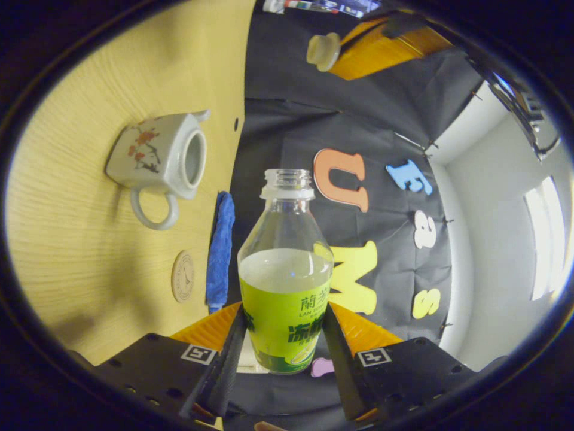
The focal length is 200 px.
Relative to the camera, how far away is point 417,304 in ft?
2.44

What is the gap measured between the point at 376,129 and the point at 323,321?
126.0 cm

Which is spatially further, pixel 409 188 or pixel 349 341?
pixel 409 188

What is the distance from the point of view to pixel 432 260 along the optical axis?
0.87 metres

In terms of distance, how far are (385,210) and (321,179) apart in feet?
1.19

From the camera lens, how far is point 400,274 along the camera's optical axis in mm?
759

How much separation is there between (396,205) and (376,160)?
301 mm

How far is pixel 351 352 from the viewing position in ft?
0.21

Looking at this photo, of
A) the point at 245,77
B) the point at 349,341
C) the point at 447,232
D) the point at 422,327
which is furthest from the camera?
the point at 447,232

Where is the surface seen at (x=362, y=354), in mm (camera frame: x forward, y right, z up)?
(58, 33, -69)

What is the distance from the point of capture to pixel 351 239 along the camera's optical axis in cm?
73.0

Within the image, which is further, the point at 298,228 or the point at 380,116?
the point at 380,116

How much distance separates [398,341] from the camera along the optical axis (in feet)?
0.21

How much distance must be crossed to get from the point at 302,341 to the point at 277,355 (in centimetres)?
2.7

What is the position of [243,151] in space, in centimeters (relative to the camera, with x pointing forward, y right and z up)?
(71.5, -17.6, 29.3)

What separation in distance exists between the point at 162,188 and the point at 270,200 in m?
0.06

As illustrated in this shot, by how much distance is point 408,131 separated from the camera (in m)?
0.95

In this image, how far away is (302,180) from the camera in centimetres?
10.5

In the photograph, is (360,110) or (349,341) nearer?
(349,341)

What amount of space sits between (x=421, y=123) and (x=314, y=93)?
0.72 meters

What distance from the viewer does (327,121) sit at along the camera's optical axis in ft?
2.94

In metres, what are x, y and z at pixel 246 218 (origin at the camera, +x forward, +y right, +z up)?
(0.647, -0.141, -0.010)

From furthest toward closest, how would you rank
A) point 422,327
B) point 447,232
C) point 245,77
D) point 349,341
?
point 447,232
point 422,327
point 245,77
point 349,341
